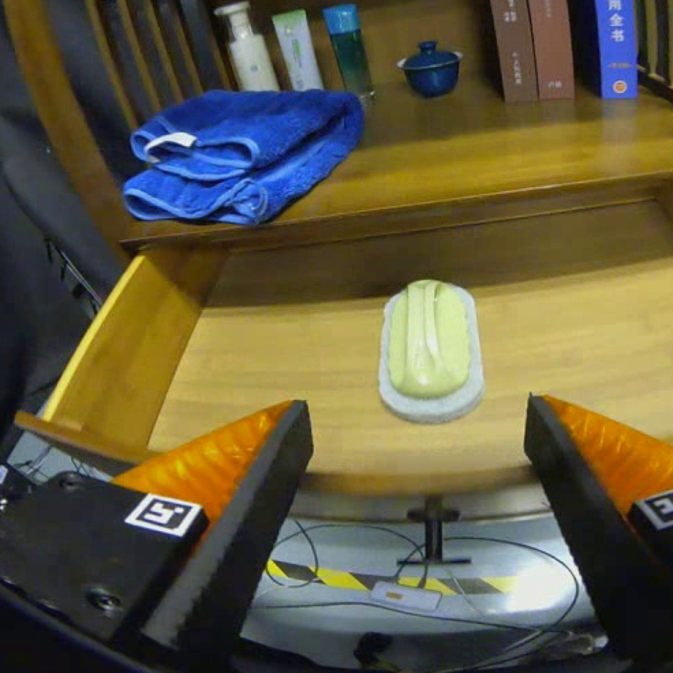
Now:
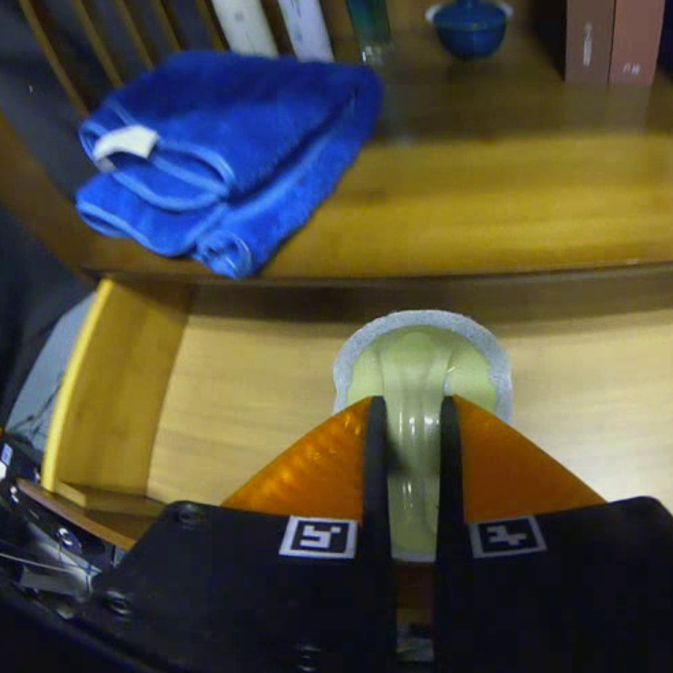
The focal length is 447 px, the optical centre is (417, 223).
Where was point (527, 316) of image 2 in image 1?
[493, 281]
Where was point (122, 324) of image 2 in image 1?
[146, 292]
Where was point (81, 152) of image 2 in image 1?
[131, 154]
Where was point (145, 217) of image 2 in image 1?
[183, 193]
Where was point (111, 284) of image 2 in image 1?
[142, 259]
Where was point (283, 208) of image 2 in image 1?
[292, 177]
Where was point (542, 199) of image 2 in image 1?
[485, 164]
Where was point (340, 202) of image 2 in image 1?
[333, 180]
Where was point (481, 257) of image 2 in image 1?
[439, 198]
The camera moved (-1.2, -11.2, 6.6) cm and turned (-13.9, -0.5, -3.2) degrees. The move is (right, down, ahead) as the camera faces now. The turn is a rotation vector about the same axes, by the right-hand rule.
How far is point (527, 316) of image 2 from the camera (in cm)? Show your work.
Same point in image 1: (493, 281)
Lens distortion: too large to triangulate
Estimated depth ≈ 32.3 cm
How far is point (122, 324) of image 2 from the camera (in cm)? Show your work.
Same point in image 1: (146, 292)
Lens distortion: too large to triangulate
Estimated depth ≈ 27.2 cm
